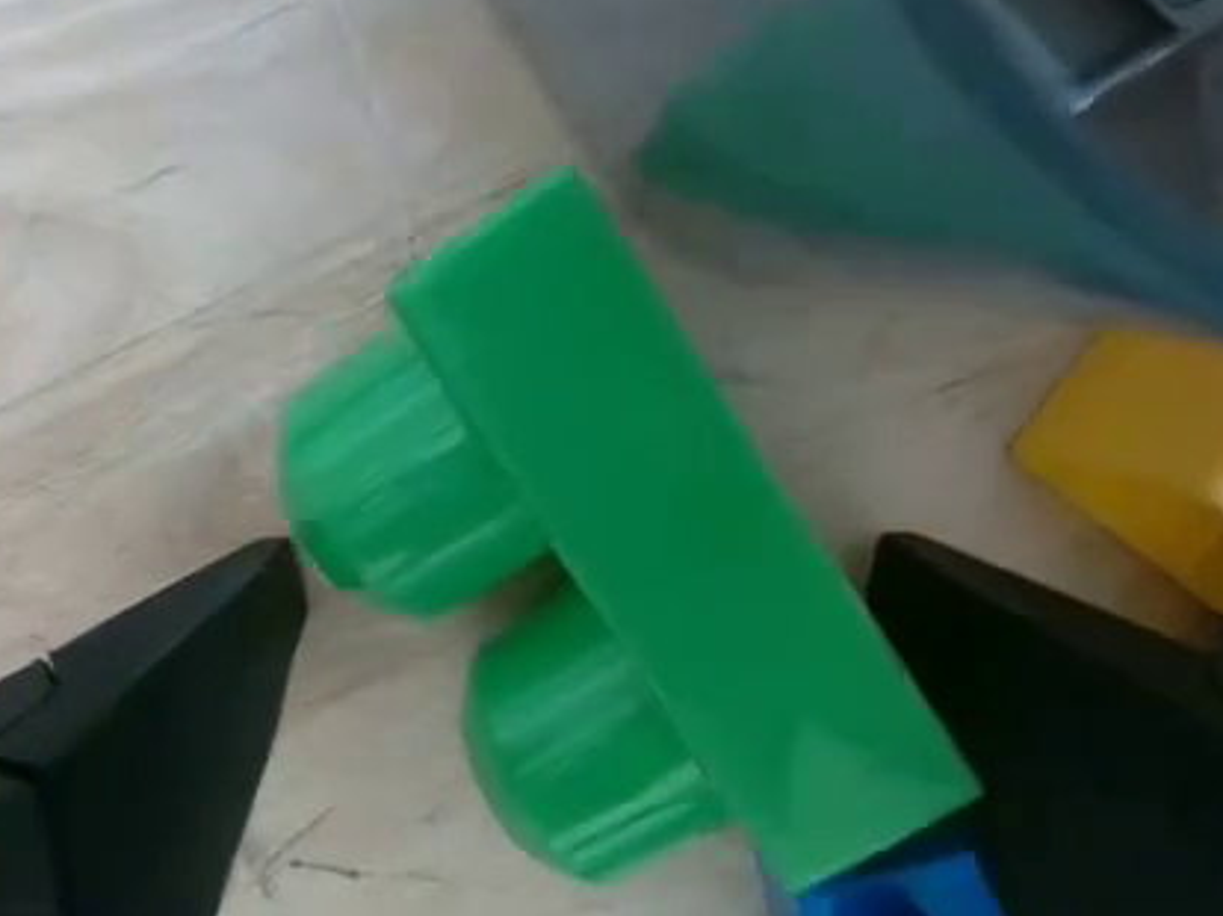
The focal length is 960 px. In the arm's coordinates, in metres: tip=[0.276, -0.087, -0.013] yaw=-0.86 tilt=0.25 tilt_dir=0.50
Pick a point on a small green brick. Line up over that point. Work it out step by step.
Small green brick: pixel (612, 568)
Spot straight below the gripper: (574, 566)
Error right in the image ≈ -0.002 m
Error up in the image ≈ 0.008 m
Image right, in the arm's axes = (cos(yaw), sin(yaw)) = (cos(-0.86), sin(-0.86)) = (0.652, -0.758)
Image up, in the arm's axes = (-sin(yaw), cos(yaw)) = (0.758, 0.652)
Move = error right × image right + error up × image up = -0.002 × (0.652, -0.758) + 0.008 × (0.758, 0.652) = (0.005, 0.007) m
Goal = tip + move = (0.276, -0.087) + (0.005, 0.007) = (0.281, -0.080) m
Length of the move = √(0.005² + 0.007²) = 0.009 m
Lined up already (within 0.02 m)? 0.009 < 0.02, so yes
